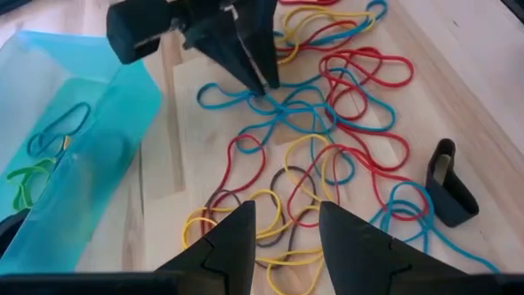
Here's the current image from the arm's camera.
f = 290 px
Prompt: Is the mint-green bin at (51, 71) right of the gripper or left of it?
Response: The answer is left.

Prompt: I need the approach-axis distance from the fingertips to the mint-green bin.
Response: Estimated 288 millimeters.

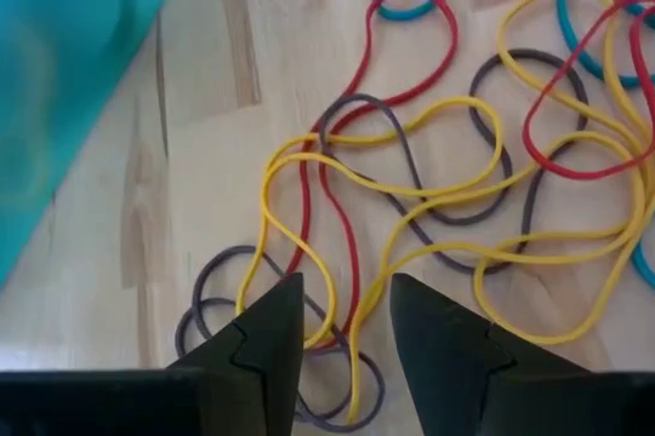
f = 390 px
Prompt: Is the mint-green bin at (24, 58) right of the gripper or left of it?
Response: The answer is left.

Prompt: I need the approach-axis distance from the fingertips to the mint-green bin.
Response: Estimated 54 millimeters.

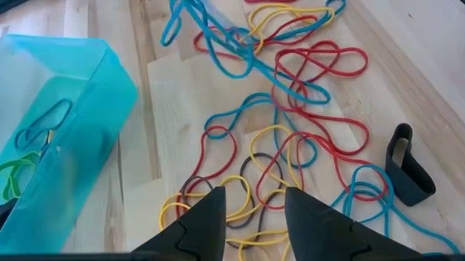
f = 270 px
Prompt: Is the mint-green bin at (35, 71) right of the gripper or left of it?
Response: The answer is left.

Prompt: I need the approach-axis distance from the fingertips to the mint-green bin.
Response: Estimated 284 millimeters.

